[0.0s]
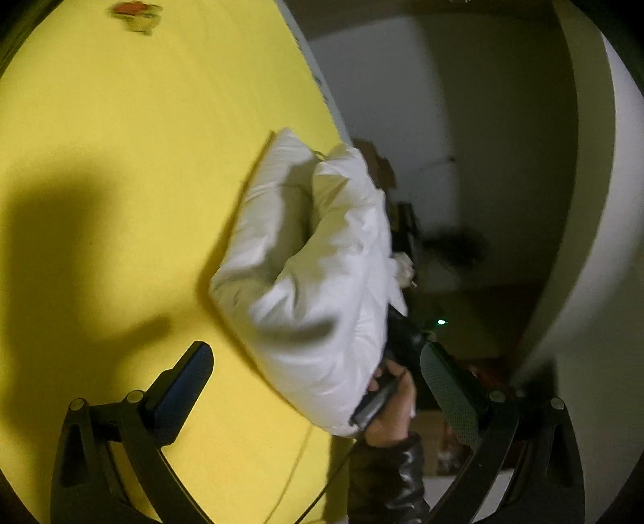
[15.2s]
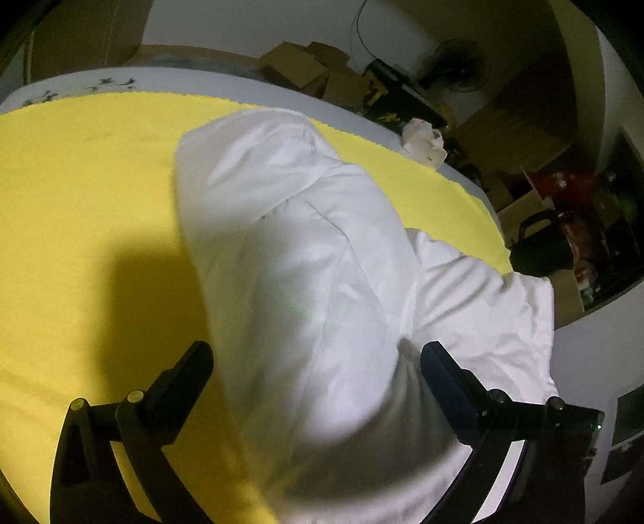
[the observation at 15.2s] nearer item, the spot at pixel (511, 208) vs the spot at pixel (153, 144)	The spot at pixel (153, 144)
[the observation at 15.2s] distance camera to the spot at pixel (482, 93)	55.2 inches
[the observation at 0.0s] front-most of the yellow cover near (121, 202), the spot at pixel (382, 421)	The yellow cover near (121, 202)
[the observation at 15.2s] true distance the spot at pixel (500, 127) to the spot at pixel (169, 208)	94.5 inches
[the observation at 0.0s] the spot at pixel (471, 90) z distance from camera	41.7 inches
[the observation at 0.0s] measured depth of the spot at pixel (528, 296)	76.2 inches
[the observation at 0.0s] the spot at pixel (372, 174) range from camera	49.4 inches
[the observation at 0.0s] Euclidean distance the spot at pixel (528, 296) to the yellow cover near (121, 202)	118.1 inches
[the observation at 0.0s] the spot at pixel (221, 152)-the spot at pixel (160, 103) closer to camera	The spot at pixel (160, 103)
